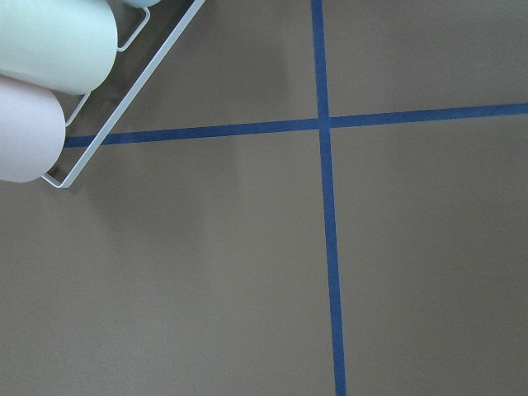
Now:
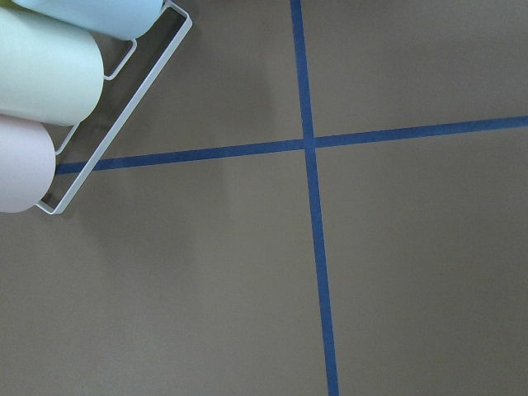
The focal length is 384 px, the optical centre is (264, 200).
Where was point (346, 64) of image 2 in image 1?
[364, 43]
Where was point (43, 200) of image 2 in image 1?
[49, 173]
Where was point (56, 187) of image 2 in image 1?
[64, 161]
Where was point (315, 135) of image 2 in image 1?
[330, 115]
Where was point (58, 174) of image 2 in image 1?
[66, 147]
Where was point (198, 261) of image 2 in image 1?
[206, 241]
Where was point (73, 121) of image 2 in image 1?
[84, 90]
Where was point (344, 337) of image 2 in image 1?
[352, 322]
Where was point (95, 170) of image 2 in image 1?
[103, 144]
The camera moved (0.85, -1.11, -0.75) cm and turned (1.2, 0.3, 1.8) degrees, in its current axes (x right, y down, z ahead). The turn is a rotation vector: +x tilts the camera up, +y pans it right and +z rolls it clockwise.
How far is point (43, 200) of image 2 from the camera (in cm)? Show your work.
In image 1: (49, 173)
Lens distortion: small
Without the rotation = (49, 173) rotated by (-1.2, -0.3, -1.8) degrees = (46, 188)
Shift in y = 188 - 200 = -12 px
Pixels from centre = 188 - 200 = -12 px
Depth = (focal length · move down - pixels from centre · move ahead) / shift = (384 · (-1.11) - (-12) · (-0.75)) / (-12) = (-426.24 - 9) / (-12) = -435.24 / (-12) = 36.3 cm
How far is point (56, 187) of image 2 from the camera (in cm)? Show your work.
In image 1: (64, 161)
Lens distortion: small
Without the rotation = (64, 161) rotated by (-1.2, -0.3, -1.8) degrees = (61, 175)
Shift in y = 175 - 187 = -12 px
Pixels from centre = 175 - 200 = -25 px
Depth = (focal length · move down - pixels from centre · move ahead) / shift = (384 · (-1.11) - (-25) · (-0.75)) / (-12) = (-426.24 - 18.75) / (-12) = -444.99 / (-12) = 37.1 cm
